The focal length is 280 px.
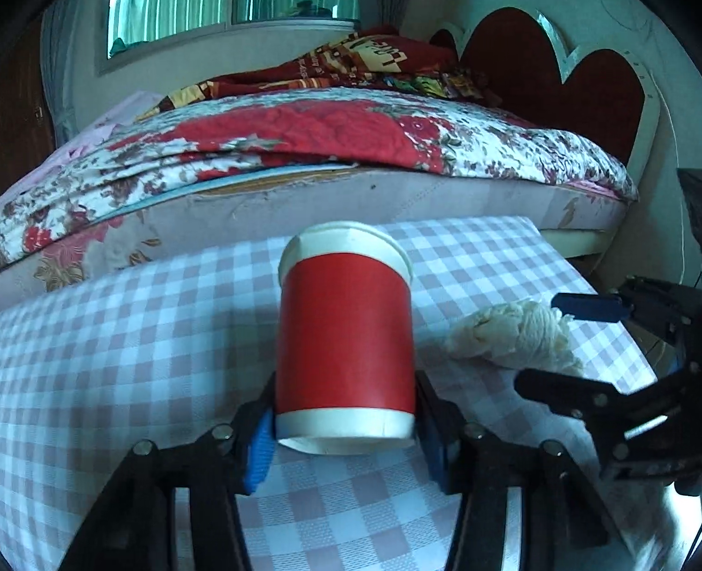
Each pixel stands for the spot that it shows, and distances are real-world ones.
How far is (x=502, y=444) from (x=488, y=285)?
0.154 metres

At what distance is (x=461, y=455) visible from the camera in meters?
0.067

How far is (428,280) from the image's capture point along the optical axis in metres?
0.199

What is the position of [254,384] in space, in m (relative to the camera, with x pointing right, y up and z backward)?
(-0.050, -0.051, -0.135)

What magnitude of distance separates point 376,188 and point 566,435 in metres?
0.280

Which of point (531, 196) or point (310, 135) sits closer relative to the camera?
point (310, 135)

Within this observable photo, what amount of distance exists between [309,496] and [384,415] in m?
0.062

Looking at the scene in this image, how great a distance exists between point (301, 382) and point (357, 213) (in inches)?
9.67

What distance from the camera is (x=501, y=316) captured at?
0.407ft

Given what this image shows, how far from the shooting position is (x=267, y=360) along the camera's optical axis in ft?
0.481

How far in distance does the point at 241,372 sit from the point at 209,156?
21.3cm

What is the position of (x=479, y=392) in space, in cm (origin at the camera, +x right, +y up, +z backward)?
(7.1, -5.7, -13.5)

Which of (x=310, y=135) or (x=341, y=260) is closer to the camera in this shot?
(x=341, y=260)

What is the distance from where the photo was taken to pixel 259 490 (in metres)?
0.096

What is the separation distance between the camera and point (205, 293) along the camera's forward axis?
0.181m

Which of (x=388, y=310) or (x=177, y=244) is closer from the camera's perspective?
(x=388, y=310)

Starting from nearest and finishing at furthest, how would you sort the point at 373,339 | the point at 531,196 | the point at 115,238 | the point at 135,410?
the point at 373,339
the point at 135,410
the point at 115,238
the point at 531,196

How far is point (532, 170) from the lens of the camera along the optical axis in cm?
33.8

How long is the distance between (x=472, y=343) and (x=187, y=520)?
0.164 meters

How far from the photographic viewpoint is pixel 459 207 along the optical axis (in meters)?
0.339

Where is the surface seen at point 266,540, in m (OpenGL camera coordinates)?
(-0.035, -0.106, -0.078)

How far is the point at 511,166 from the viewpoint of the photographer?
322 millimetres

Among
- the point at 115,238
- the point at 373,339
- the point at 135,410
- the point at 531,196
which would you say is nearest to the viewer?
the point at 373,339
